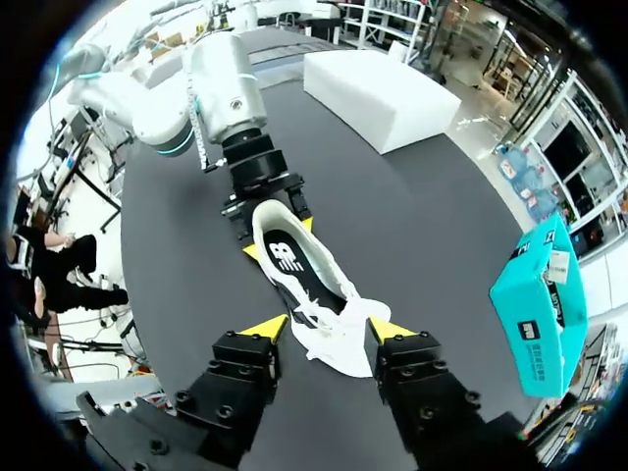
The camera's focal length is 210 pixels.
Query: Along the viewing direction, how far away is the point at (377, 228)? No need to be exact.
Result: 38 cm.
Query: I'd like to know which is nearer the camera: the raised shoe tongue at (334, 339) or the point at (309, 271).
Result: The raised shoe tongue at (334, 339).
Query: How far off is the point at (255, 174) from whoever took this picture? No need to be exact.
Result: 22 cm.
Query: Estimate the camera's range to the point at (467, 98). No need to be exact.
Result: 241 cm.
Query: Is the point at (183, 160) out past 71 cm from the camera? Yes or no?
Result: No.
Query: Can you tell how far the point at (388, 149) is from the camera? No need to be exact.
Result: 44 cm.
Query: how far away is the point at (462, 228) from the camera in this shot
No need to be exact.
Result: 40 cm.
